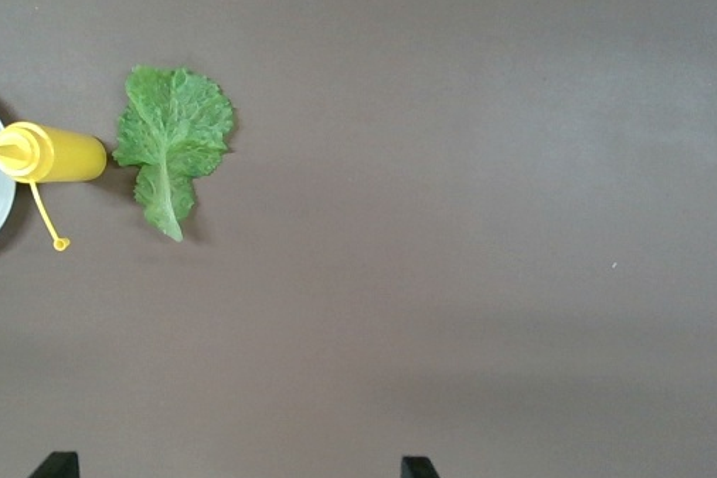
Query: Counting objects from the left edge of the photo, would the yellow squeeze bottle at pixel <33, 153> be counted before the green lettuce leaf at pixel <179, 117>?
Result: yes
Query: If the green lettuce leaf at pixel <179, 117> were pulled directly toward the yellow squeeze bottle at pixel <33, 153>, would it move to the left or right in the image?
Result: left
